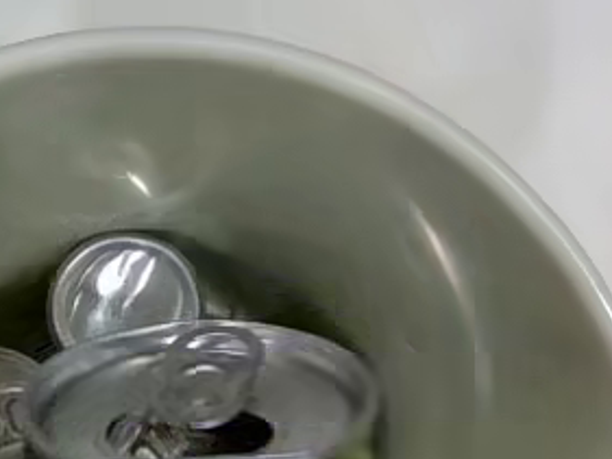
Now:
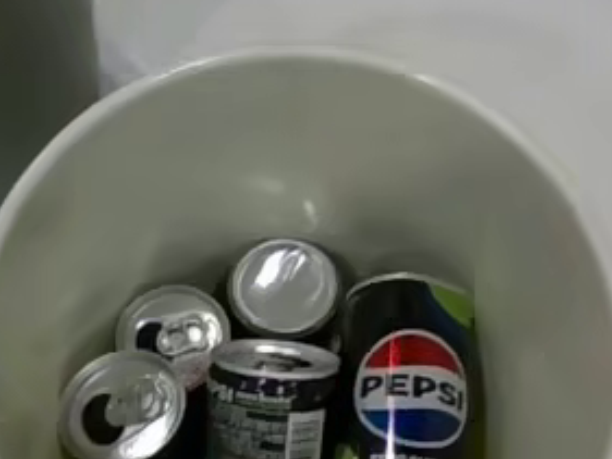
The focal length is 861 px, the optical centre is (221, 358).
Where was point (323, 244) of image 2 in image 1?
[172, 230]
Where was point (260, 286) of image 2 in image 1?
[95, 312]
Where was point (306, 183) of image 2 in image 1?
[137, 180]
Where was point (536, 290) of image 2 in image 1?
[499, 351]
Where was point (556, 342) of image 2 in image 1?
[533, 429]
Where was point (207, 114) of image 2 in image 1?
out of view
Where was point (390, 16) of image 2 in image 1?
out of view
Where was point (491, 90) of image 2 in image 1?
out of view
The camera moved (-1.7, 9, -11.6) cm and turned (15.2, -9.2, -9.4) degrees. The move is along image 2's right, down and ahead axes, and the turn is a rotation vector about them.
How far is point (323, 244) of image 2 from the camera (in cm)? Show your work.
In image 1: (172, 230)
Lens distortion: small
Without the rotation = (172, 230) rotated by (-15.2, 9.2, 9.4) degrees = (314, 464)
Shift in y = 464 - 244 = 220 px
Pixels from centre = 464 - 358 = 106 px
Depth = (focal length · move down - pixels from centre · move ahead) / shift = (861 · 9 - 106 · (-11.6)) / 220 = (7749 - (-1229.6)) / 220 = 8978.6 / 220 = 40.8 cm
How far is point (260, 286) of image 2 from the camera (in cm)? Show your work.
In image 1: (95, 312)
Lens distortion: small
Without the rotation = (95, 312) rotated by (-15.2, 9.2, 9.4) degrees = (224, 533)
Shift in y = 533 - 286 = 247 px
Pixels from centre = 533 - 358 = 175 px
Depth = (focal length · move down - pixels from centre · move ahead) / shift = (861 · 9 - 175 · (-11.6)) / 247 = (7749 - (-2030)) / 247 = 9779 / 247 = 39.6 cm
